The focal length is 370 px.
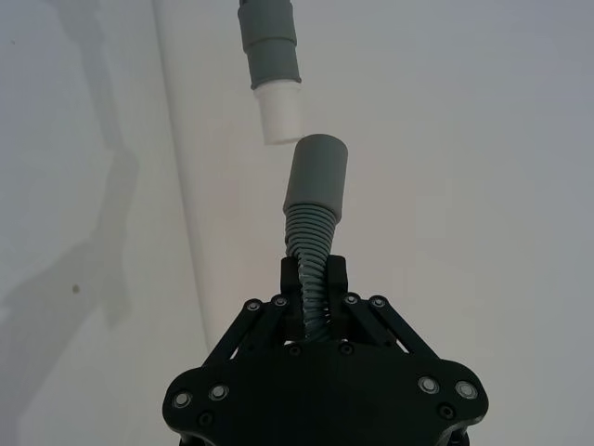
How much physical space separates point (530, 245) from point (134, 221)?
0.401 metres

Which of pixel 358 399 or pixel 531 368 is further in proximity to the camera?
pixel 531 368

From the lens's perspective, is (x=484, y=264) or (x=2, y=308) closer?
(x=2, y=308)

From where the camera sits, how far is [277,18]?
16.2cm

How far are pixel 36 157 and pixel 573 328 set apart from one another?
0.501 meters

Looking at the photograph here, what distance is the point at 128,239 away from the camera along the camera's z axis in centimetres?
24.7

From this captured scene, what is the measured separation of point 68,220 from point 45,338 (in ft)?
0.209

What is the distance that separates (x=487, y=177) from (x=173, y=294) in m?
0.349

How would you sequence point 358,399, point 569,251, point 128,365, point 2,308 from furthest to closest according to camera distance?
point 569,251, point 128,365, point 2,308, point 358,399

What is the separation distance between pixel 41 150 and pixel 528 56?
46.6 centimetres

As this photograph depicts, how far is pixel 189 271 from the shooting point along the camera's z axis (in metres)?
0.309

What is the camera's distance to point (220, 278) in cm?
38.0

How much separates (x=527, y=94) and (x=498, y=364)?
11.89 inches

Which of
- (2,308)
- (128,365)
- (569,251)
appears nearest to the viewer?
(2,308)

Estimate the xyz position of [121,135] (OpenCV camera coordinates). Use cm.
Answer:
(-12.6, -6.2, 25.7)

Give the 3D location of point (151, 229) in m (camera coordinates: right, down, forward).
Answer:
(-0.110, 0.004, 0.271)

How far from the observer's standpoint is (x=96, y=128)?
23.6cm

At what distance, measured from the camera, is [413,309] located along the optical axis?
1.370 feet

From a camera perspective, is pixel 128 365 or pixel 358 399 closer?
pixel 358 399

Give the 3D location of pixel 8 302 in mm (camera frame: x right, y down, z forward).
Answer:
(-135, 37, 168)

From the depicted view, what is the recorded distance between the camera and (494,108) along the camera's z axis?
1.325ft

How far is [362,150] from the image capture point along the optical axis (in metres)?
0.421

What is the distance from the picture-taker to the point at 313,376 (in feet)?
0.335
